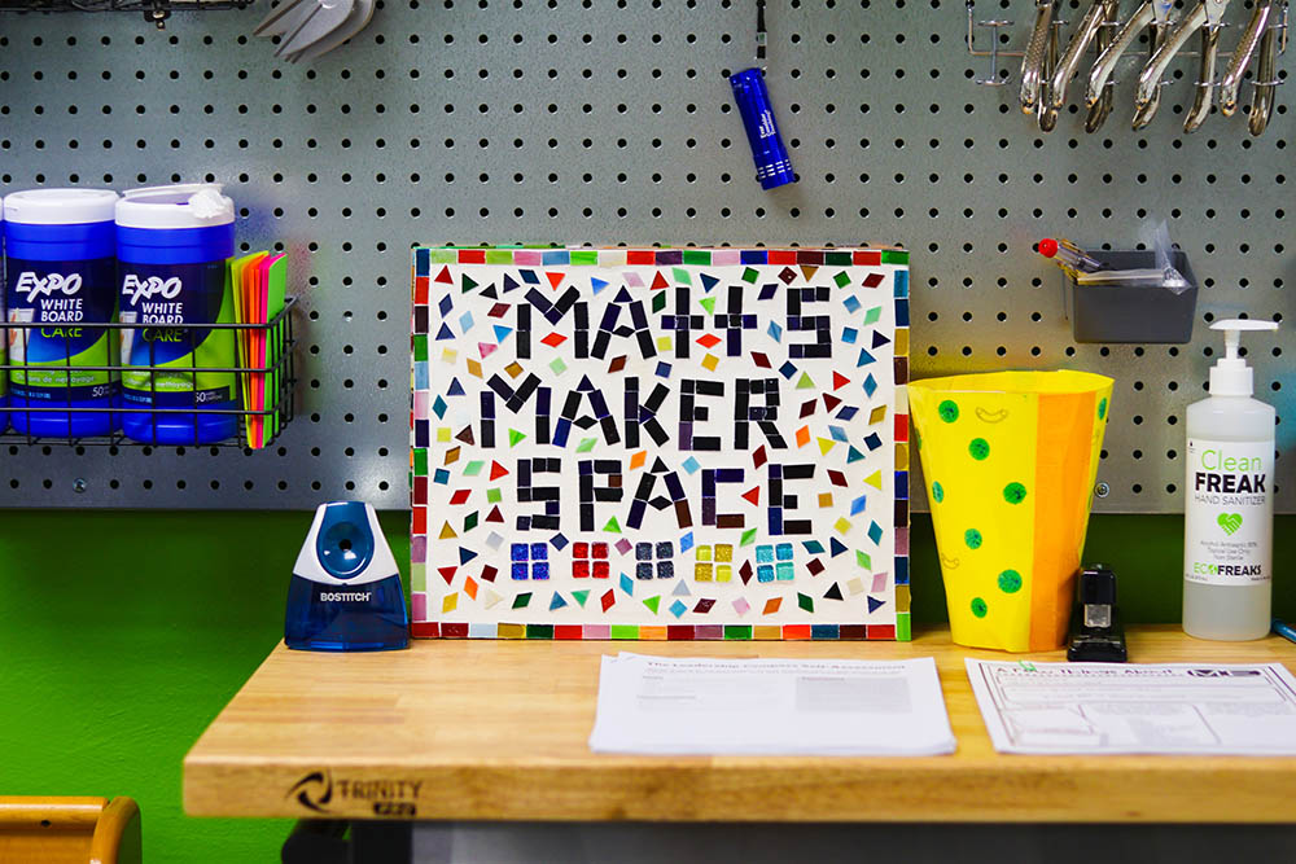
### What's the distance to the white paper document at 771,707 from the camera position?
That's 1.31 meters.

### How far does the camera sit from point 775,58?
About 1.49 meters.

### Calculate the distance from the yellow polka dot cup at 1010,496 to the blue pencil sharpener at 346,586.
~0.45 meters

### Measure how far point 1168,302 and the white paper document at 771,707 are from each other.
Best guess: 0.42 meters.

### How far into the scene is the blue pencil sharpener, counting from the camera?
About 1.42 meters from the camera.

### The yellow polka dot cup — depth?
Around 1.40 meters.

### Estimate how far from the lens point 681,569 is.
The depth is 1.46 meters.

